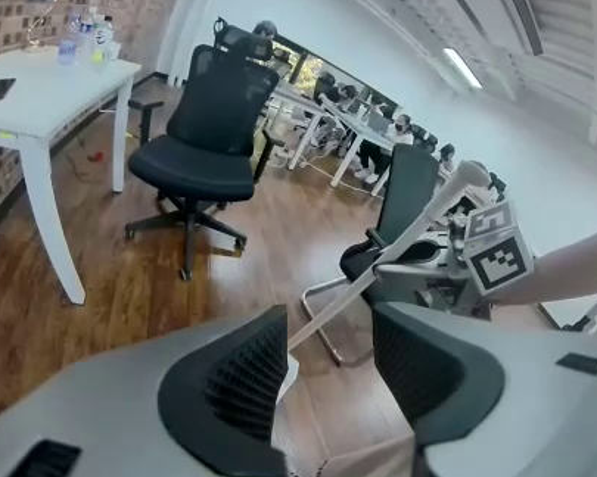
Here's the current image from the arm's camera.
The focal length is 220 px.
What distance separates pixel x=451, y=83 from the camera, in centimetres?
331.5 cm
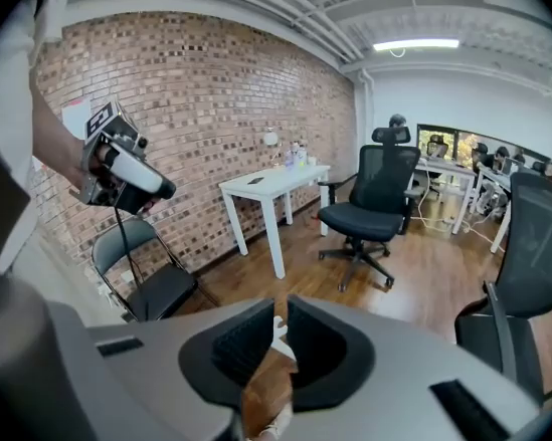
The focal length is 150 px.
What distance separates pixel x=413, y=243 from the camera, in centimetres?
122.1 cm
